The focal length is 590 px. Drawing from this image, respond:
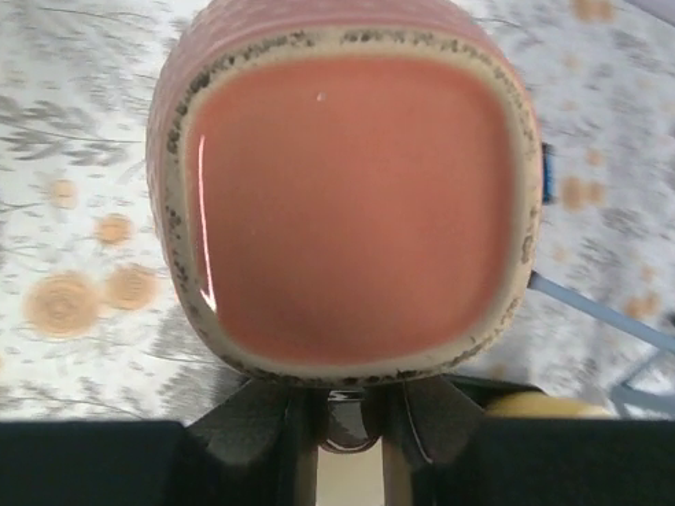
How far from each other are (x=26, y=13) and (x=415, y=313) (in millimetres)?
359

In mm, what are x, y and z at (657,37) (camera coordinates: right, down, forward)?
(388, -261, 691)

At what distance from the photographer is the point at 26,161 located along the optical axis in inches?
13.83

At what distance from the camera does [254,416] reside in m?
0.084

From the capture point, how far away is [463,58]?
74mm

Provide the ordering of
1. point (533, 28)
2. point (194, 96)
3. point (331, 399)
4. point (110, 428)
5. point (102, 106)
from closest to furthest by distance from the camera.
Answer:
point (110, 428) → point (194, 96) → point (331, 399) → point (102, 106) → point (533, 28)

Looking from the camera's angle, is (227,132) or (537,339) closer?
(227,132)

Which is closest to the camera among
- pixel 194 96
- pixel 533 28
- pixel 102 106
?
pixel 194 96

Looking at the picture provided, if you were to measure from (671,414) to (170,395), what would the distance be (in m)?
0.473

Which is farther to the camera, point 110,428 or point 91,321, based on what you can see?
point 91,321

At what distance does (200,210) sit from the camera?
0.076 m

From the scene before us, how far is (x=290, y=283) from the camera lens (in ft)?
0.264

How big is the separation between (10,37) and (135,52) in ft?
0.227

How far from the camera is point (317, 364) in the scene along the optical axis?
8.6 centimetres

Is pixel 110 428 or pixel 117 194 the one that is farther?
pixel 117 194

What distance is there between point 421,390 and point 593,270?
61.3 cm

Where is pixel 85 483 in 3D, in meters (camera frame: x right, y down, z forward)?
(-0.014, 0.012, 0.032)

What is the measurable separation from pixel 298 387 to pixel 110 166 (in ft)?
1.054

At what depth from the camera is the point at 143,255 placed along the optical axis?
0.389m

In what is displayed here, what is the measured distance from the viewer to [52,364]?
14.33 inches

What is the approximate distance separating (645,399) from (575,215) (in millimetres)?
203

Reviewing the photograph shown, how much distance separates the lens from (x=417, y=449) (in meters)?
0.068

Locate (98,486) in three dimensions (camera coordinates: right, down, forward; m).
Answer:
(-0.013, 0.013, 0.032)
